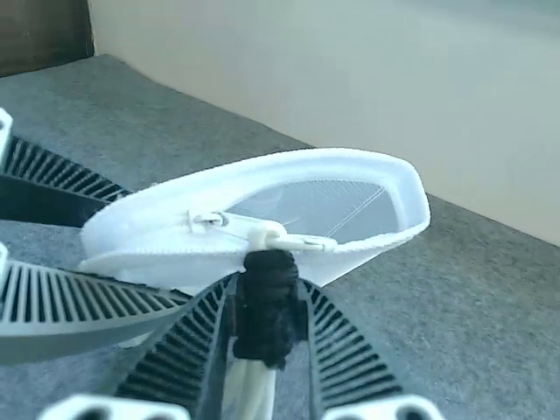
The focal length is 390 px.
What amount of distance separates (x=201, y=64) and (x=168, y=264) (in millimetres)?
535

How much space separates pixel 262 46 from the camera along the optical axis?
21.16 inches

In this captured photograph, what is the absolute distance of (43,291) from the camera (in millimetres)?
111

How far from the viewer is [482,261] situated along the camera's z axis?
0.411 metres

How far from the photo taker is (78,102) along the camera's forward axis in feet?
1.794

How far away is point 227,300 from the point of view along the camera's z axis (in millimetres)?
111

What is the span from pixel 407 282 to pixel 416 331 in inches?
2.12

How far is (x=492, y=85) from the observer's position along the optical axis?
441 mm

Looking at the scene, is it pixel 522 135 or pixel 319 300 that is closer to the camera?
pixel 319 300

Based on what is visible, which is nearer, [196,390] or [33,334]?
[196,390]

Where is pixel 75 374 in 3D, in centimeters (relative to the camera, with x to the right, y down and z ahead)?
(-14.0, 10.7, 25.8)

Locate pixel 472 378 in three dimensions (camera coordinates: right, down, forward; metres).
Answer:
(0.138, 0.127, 0.299)

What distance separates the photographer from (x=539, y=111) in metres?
0.433

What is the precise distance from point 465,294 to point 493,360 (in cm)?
6.8

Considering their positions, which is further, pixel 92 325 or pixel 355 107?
pixel 355 107

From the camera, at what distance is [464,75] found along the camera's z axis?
1.473ft

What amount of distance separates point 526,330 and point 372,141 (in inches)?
11.37

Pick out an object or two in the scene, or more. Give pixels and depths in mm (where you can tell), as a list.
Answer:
- pouch [350,206]
- zipper slider [206,220]: 133 mm
